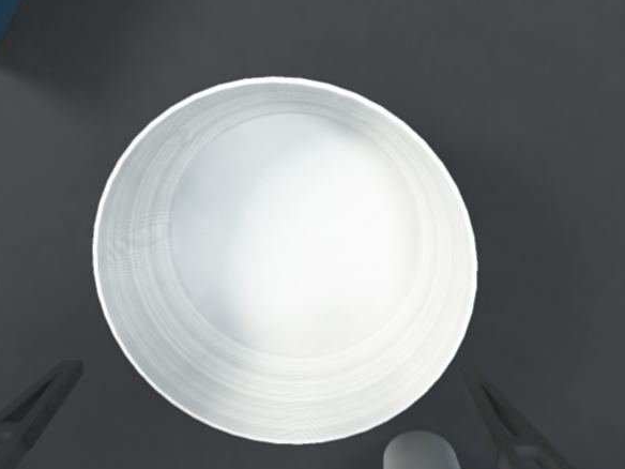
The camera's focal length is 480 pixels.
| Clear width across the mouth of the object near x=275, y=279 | 0.14 m |
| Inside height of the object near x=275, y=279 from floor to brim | 0.05 m |
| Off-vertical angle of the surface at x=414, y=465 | 3 deg |
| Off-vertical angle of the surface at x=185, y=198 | 90 deg |
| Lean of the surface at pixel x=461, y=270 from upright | 8 deg |
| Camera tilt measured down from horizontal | 74 deg |
